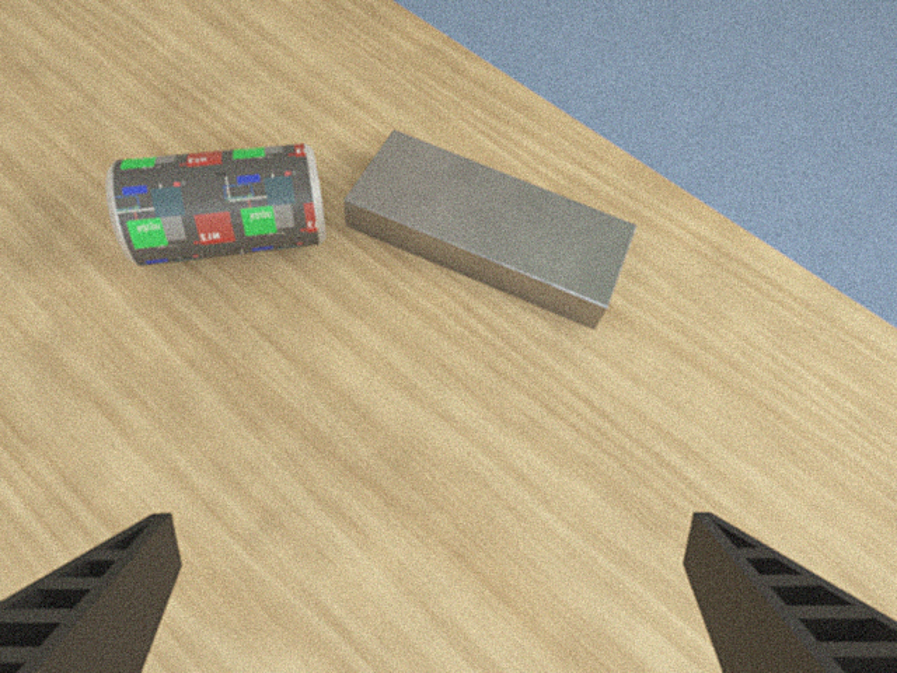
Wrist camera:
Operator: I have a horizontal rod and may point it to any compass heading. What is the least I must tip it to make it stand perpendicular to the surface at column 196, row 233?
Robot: 20°
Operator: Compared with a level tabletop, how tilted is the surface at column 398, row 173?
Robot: 0°
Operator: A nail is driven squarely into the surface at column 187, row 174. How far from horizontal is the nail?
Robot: 84°
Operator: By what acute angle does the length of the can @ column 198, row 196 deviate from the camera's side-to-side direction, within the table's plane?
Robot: 13°
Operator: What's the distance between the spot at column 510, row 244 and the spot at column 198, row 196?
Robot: 7.7 inches
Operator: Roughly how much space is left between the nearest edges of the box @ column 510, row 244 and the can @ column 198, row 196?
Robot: 0.6 inches
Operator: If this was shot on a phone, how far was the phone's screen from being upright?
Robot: 60°
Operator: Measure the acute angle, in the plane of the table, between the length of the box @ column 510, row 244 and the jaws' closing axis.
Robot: 24°
